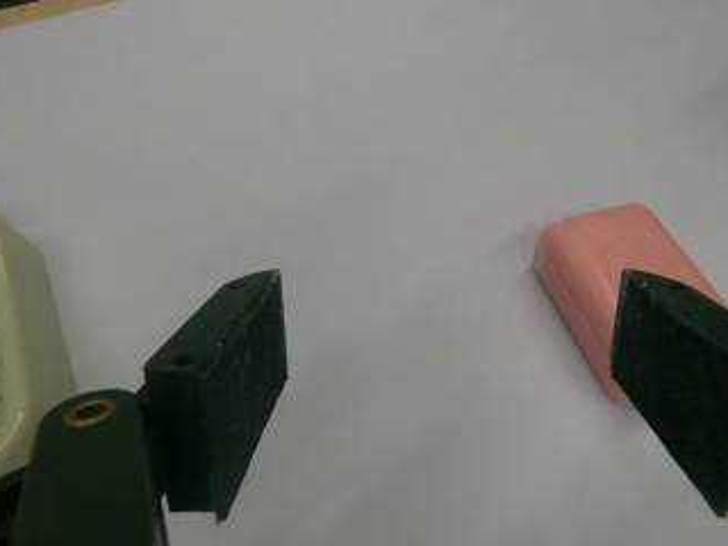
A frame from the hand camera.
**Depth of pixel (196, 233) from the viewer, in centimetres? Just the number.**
23.2

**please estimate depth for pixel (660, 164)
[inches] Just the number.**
10.2

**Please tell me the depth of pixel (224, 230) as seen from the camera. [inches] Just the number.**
9.2

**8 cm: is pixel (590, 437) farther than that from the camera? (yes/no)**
Yes

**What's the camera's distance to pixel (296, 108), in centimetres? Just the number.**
28.4

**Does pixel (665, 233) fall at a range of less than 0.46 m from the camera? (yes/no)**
Yes

